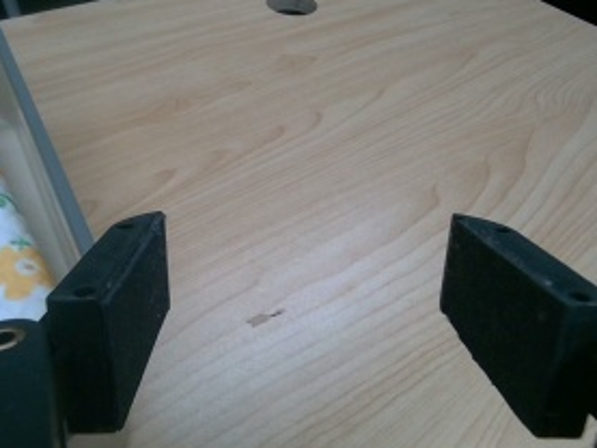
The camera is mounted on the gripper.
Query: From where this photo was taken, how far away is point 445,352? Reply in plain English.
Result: I'd estimate 8.9 inches.
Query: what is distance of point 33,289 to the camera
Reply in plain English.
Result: I'd estimate 7.2 inches.
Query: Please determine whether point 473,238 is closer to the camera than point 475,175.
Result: yes
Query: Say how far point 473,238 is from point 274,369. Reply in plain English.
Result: I get 5.5 inches.
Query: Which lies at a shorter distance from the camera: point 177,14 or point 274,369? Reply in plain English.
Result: Point 274,369 is nearer the lens.
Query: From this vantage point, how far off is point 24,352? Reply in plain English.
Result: 2.3 inches from the camera.
